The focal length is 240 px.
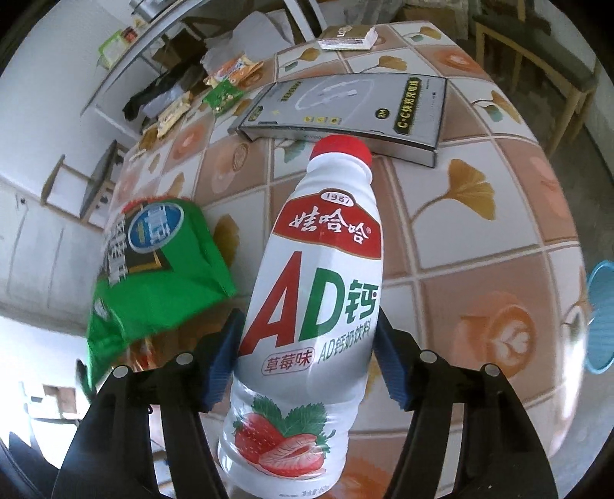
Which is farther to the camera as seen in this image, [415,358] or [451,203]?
[451,203]

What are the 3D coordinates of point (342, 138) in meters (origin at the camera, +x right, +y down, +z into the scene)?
(0.023, -0.068, 0.125)

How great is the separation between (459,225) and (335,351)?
0.372 feet

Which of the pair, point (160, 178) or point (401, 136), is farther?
point (160, 178)

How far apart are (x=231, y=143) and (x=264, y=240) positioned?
146mm

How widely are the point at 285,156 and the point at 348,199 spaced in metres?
0.123

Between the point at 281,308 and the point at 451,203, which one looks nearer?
the point at 281,308

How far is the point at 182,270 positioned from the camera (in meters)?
0.154

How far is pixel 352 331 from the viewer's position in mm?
89

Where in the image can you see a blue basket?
(601,319)

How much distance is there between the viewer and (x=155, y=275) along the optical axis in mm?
149

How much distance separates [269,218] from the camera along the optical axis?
18.7 cm

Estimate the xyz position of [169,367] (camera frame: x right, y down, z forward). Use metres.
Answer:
(-0.047, 0.039, 0.066)

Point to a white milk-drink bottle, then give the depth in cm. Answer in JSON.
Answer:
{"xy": [319, 292], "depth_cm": 8.8}

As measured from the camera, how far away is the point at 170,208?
0.616 feet

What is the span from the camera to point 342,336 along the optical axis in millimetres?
87

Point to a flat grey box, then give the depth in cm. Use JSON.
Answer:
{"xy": [345, 111], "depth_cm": 15.6}

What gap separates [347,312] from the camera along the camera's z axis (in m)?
0.090

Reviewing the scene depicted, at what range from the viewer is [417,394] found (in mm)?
61

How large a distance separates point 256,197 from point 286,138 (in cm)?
7.0
